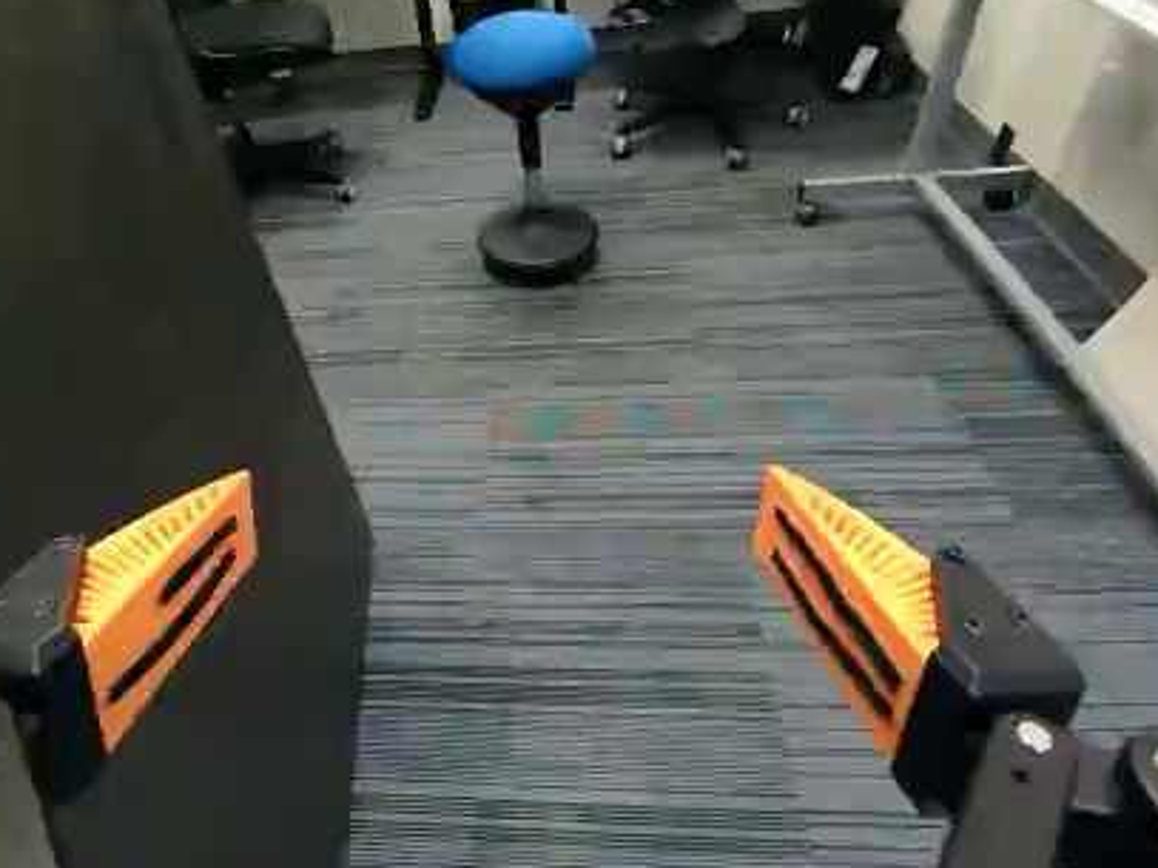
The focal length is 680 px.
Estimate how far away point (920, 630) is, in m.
0.119
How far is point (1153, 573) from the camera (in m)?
1.019
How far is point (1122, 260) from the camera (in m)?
1.424
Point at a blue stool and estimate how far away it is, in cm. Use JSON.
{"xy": [524, 61], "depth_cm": 137.9}
